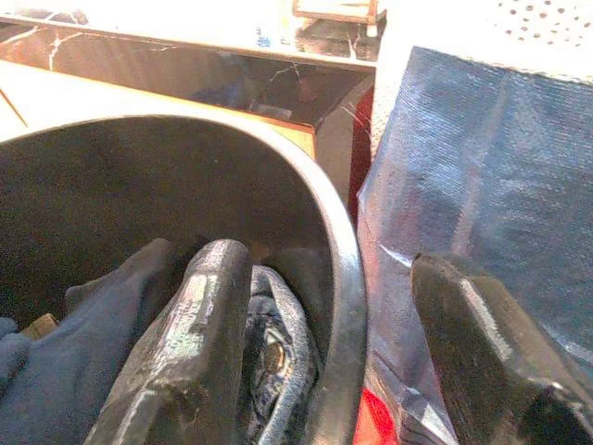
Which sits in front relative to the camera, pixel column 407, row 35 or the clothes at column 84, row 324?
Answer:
clothes at column 84, row 324
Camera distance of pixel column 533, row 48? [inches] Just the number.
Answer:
8.6
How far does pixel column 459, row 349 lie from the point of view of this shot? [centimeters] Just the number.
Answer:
7.6
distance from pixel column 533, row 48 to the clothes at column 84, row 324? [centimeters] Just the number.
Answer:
29.8
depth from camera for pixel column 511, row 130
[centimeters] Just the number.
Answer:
25.6
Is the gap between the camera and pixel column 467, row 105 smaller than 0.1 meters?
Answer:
no
